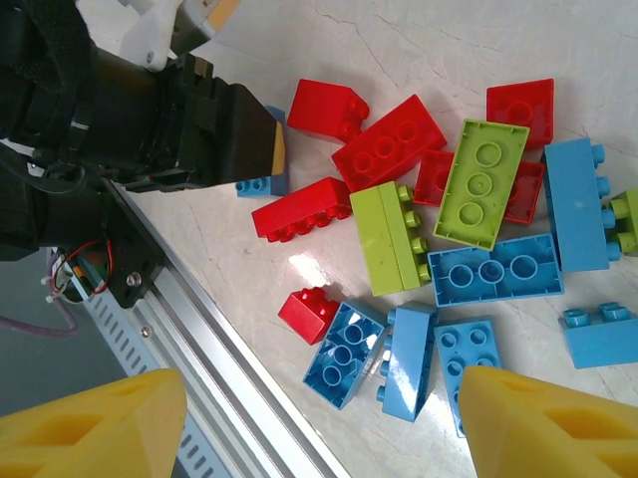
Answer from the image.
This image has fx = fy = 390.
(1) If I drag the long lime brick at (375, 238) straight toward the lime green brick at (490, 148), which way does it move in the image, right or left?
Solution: right
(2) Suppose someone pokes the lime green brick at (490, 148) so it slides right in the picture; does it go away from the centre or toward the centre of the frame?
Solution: away from the centre
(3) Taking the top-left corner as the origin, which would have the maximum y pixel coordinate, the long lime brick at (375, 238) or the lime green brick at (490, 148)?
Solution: the long lime brick
